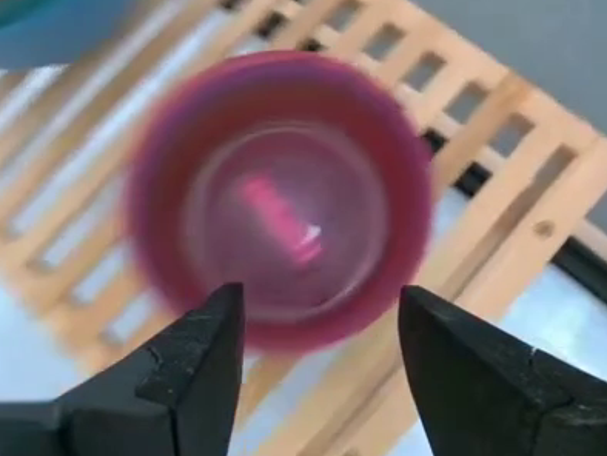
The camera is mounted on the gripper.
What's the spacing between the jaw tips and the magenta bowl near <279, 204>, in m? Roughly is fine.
0.09 metres
